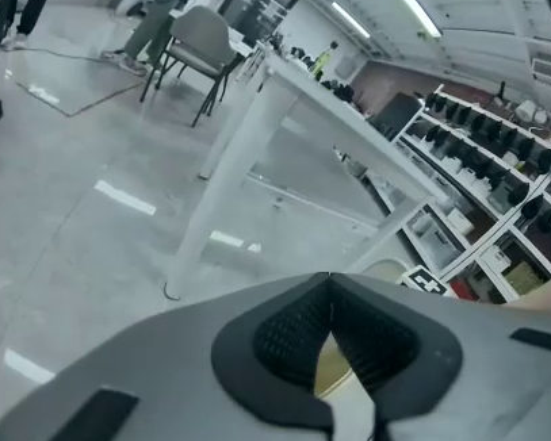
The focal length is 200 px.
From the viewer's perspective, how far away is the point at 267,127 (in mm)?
314

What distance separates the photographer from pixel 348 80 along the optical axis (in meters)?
4.14

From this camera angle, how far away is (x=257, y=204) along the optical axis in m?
1.34

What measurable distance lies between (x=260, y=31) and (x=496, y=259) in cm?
602.6

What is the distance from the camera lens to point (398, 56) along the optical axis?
3258 mm

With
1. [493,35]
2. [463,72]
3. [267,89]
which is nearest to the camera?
[267,89]

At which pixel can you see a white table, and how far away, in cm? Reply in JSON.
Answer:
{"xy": [222, 181], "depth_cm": 39.5}

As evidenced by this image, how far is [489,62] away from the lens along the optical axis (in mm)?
1384

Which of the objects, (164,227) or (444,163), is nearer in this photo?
(164,227)

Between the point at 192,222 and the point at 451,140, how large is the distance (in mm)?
2766

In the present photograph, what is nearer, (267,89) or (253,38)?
(267,89)

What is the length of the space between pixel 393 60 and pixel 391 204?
392.4cm

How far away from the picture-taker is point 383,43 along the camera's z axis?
3175 mm

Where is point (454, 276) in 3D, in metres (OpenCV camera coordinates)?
(1.740, 0.685, 1.599)

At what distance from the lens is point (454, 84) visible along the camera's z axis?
217.5 centimetres

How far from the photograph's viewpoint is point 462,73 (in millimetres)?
1998

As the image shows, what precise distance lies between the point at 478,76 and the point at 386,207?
2.98 m

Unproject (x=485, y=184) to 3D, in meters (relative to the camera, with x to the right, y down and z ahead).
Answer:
(2.082, -0.248, 1.356)
